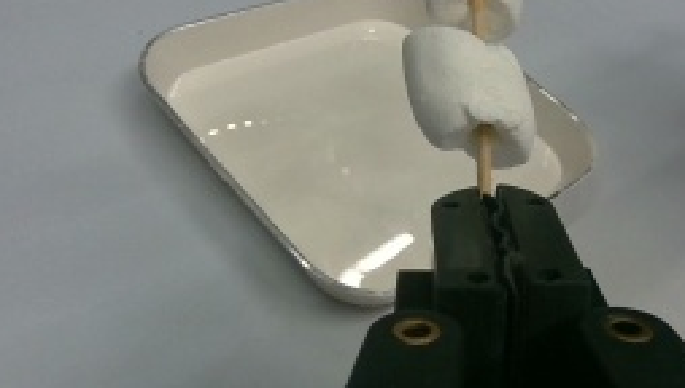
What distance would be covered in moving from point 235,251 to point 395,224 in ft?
0.194

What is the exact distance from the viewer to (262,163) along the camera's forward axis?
0.236 meters

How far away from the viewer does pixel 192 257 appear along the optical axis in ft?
0.675

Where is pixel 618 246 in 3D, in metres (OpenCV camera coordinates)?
(0.118, 0.022, 0.235)

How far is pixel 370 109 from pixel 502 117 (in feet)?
0.600

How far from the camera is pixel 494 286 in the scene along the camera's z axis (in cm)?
7.7

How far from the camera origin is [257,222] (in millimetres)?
219

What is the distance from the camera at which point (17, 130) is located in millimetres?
232

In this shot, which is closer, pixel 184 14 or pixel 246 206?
pixel 246 206

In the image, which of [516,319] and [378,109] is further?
[378,109]

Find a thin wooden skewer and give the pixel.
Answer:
(481, 160)

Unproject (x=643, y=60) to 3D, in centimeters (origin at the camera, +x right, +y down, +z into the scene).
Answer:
(18.3, -8.2, 33.8)

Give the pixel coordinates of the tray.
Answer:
(265,125)

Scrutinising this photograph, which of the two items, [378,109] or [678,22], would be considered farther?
[678,22]

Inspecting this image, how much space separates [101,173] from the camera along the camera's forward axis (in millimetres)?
224

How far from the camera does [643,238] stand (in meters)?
0.240

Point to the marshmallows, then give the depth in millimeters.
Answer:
[467, 90], 86 millimeters

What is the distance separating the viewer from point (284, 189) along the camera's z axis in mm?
229

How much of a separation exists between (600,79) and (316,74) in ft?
0.530

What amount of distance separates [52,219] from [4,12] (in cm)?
11.7
